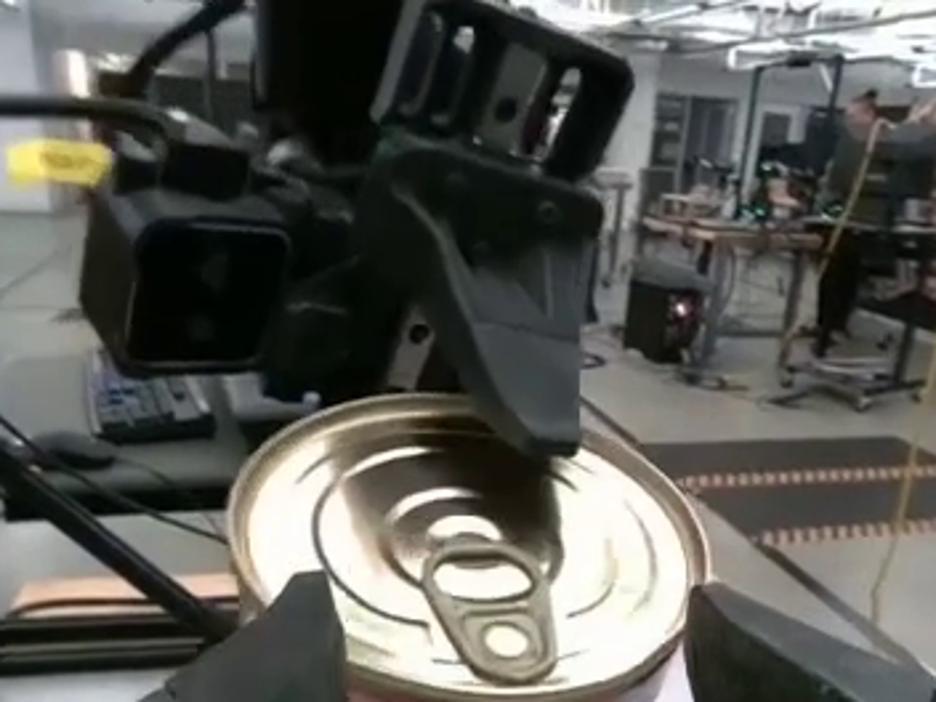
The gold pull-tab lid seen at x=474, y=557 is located 4.5 cm from the end effector's fingertips.
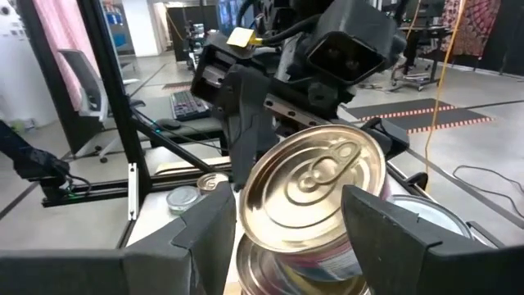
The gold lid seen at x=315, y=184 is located 4.4 cm from the end effector's fingertips.
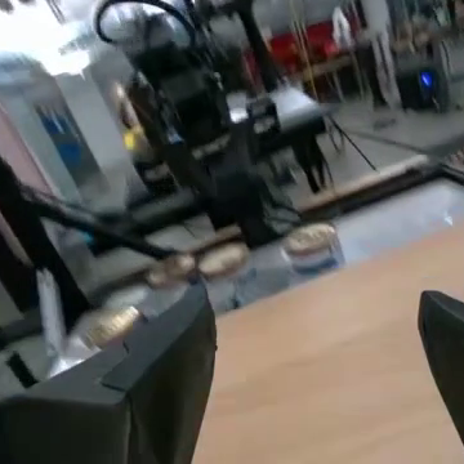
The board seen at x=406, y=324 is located 13.4 cm from the end effector's fingertips.
